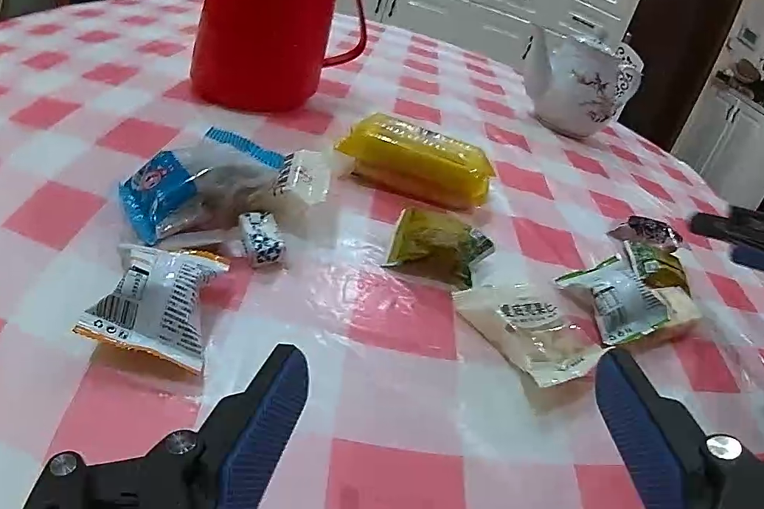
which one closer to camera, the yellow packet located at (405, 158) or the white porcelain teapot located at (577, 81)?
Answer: the yellow packet
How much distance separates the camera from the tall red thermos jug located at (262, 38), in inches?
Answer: 13.8 inches
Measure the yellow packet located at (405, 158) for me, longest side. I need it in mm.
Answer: 115 millimeters
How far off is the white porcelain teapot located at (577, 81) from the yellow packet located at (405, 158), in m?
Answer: 0.364 meters
